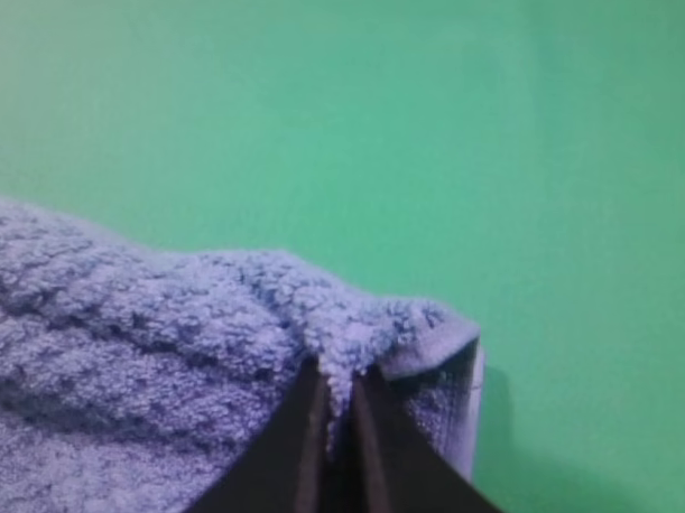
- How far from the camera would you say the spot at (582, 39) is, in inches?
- Approx. 9.3 in.
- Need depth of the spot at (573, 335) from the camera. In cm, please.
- Approx. 19.8 cm.
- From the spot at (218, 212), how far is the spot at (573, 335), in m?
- Approx. 0.136 m.
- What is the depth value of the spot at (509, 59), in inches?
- Approx. 9.2 in.
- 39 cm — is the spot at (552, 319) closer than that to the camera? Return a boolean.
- True
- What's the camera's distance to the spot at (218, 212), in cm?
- Approx. 20.6 cm.
